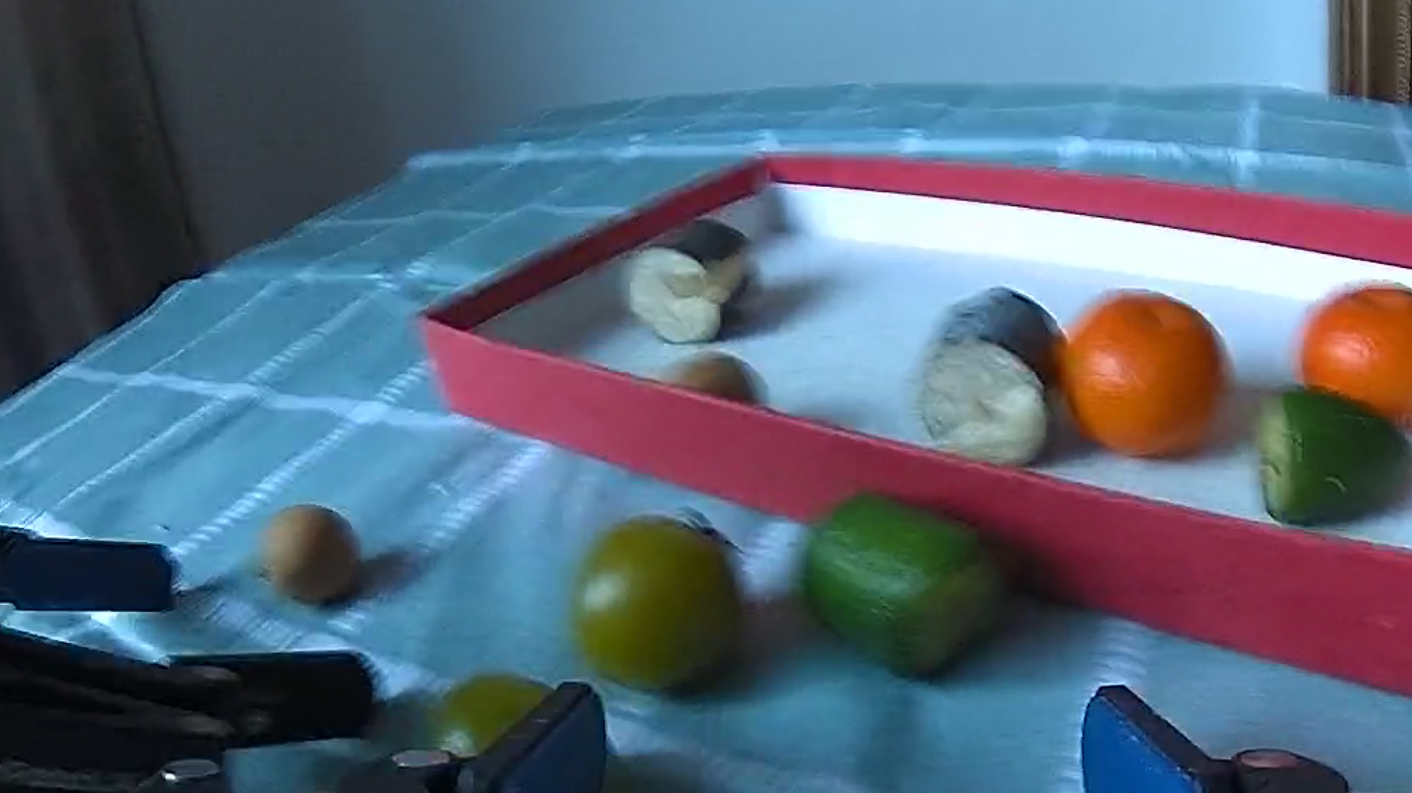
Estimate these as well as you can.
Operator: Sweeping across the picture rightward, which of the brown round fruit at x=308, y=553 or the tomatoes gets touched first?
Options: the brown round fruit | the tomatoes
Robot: the brown round fruit
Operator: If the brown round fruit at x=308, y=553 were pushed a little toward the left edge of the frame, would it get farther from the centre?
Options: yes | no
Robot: yes
